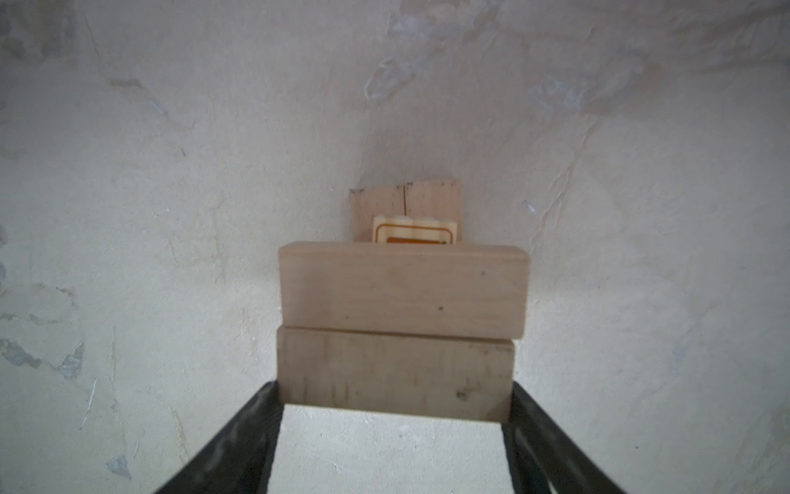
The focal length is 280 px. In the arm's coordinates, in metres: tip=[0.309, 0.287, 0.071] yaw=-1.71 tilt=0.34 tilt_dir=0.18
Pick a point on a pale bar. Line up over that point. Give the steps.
Pale bar: at (395, 371)
Spot straight below the gripper: (387, 402)
Gap right in the image ≈ 0.003 m
Gap up in the image ≈ 0.014 m
Image right, in the arm's axes = (cos(yaw), sin(yaw)) = (cos(-1.71), sin(-1.71)) = (-0.139, -0.990)
Image up, in the arm's axes = (-sin(yaw), cos(yaw)) = (0.990, -0.139)
Move = gap right × image right + gap up × image up = 0.003 × (-0.139, -0.990) + 0.014 × (0.990, -0.139) = (0.013, -0.005) m
New position = tip + move = (0.309, 0.287) + (0.013, -0.005) = (0.322, 0.282) m
Distance to move = √(0.013² + (-0.005)²) = 0.014 m
Lined up before moving (within 0.02 m)? 0.014 < 0.02, so yes
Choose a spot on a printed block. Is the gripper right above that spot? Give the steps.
Printed block: at (414, 231)
Spot straight below the gripper: (387, 402)
Gap right in the image ≈ 0.009 m
Gap up in the image ≈ 0.054 m
Image right, in the arm's axes = (cos(yaw), sin(yaw)) = (cos(-1.71), sin(-1.71)) = (-0.139, -0.990)
Image up, in the arm's axes = (-sin(yaw), cos(yaw)) = (0.990, -0.139)
Move = gap right × image right + gap up × image up = 0.009 × (-0.139, -0.990) + 0.054 × (0.990, -0.139) = (0.052, -0.016) m
New position = tip + move = (0.309, 0.287) + (0.052, -0.016) = (0.361, 0.271) m
Distance to move = √(0.052² + (-0.016)²) = 0.054 m
Lined up (within 0.02 m)? 0.054 ≥ 0.02, so no
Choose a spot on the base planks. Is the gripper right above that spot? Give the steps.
Base planks: at (411, 199)
Spot straight below the gripper: (387, 402)
Gap right in the image ≈ 0.006 m
Gap up in the image ≈ 0.063 m
Image right, in the arm's axes = (cos(yaw), sin(yaw)) = (cos(-1.71), sin(-1.71)) = (-0.139, -0.990)
Image up, in the arm's axes = (-sin(yaw), cos(yaw)) = (0.990, -0.139)
Move = gap right × image right + gap up × image up = 0.006 × (-0.139, -0.990) + 0.063 × (0.990, -0.139) = (0.062, -0.015) m
New position = tip + move = (0.309, 0.287) + (0.062, -0.015) = (0.371, 0.272) m
Distance to move = √(0.062² + (-0.015)²) = 0.064 m
Lined up (within 0.02 m)? 0.064 ≥ 0.02, so no
